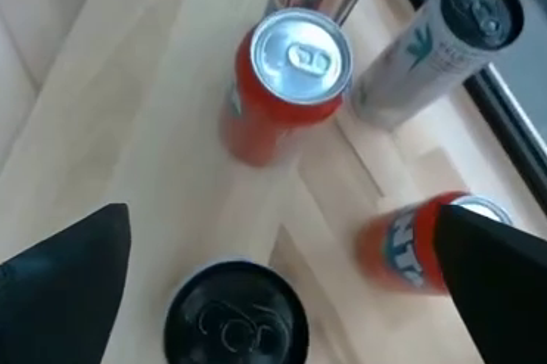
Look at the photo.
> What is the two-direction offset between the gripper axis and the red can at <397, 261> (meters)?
0.087 m to the right, 0.126 m down.
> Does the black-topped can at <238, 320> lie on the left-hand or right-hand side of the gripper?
Left.
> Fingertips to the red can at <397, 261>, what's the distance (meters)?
About 0.233 m.
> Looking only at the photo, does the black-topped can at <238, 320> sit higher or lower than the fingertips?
Lower.
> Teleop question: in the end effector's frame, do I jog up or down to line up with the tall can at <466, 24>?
Up.
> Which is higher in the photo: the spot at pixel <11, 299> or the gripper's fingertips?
The gripper's fingertips.
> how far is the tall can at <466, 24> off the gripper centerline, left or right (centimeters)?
11.9 cm to the right.
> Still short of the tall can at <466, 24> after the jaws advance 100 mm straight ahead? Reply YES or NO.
YES.
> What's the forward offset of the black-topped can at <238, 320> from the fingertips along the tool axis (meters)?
About 0.050 m.
